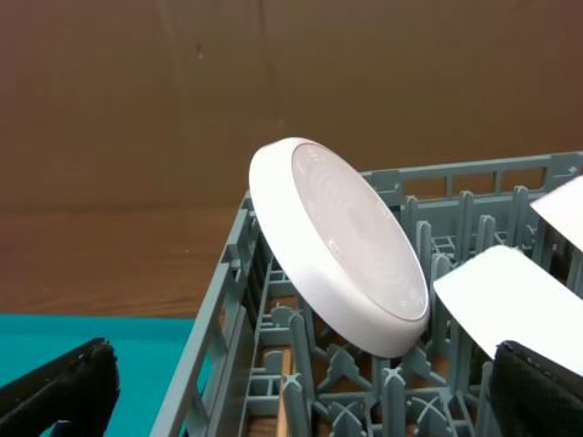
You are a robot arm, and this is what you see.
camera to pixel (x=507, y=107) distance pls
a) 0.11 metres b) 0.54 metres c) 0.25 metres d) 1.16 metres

b)

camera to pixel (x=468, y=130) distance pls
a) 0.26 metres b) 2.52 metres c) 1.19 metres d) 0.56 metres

d)

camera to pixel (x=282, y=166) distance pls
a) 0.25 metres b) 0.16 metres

a)

